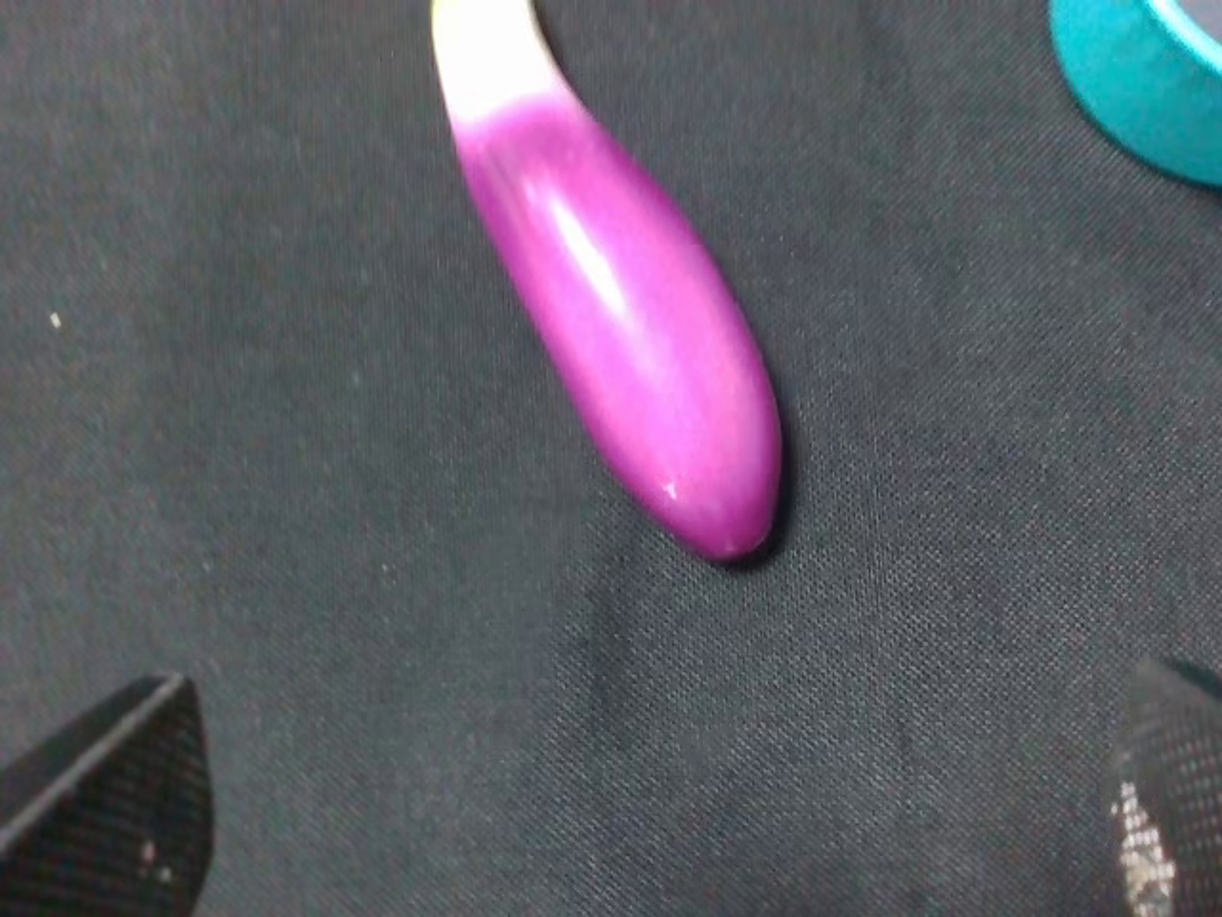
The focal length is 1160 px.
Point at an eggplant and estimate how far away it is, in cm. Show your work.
Location: (619, 325)
Endpoints: (528, 310), (688, 224)
Span in pixels = √((688 − 528)² + (310 − 224)²) = 182 px
True span ≈ 4.8 cm
Depth = focal length × true span / span in pixels = 1160 × 4.8 / 182 = 30.6 cm
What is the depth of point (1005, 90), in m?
0.331
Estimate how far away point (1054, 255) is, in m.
0.325
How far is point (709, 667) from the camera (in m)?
0.309
